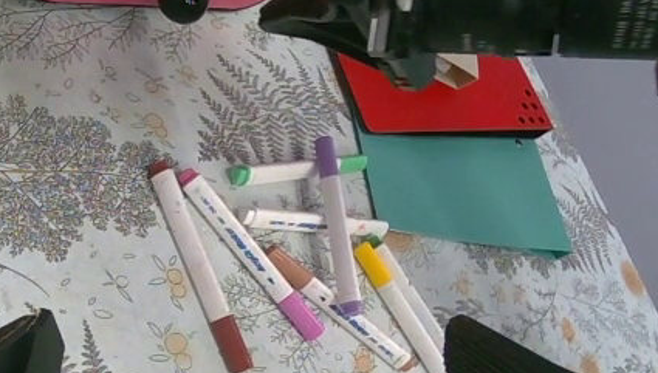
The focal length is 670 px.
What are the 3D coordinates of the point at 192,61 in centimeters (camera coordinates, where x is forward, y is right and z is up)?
(42.7, -8.9, 8.0)

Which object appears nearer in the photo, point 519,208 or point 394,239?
point 394,239

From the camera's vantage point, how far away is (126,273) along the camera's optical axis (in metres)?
0.327

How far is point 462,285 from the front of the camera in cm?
51.8

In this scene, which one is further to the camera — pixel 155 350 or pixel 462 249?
pixel 462 249

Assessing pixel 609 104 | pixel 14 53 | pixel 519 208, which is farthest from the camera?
pixel 609 104

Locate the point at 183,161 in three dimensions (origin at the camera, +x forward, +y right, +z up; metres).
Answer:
(0.385, -0.086, 0.014)

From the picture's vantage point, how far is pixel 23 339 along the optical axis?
0.389ft

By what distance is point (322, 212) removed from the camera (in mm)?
447

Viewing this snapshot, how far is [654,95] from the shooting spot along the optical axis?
0.797m

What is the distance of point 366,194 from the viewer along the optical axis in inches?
19.19

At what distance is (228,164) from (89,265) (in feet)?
0.394

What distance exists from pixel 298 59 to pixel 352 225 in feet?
0.455

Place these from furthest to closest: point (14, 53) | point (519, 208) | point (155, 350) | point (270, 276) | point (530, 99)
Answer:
point (530, 99), point (519, 208), point (270, 276), point (14, 53), point (155, 350)

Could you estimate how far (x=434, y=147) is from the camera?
56.2 cm

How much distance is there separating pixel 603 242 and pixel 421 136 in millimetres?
284

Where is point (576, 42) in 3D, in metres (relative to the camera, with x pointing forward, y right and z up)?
(0.288, 0.100, 0.058)

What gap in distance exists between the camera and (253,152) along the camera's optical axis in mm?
428

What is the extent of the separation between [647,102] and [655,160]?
6.6cm

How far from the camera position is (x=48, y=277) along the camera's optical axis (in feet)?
0.975

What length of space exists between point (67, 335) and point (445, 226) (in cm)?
31.8

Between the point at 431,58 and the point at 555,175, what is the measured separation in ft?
1.418

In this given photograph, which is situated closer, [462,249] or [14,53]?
[14,53]
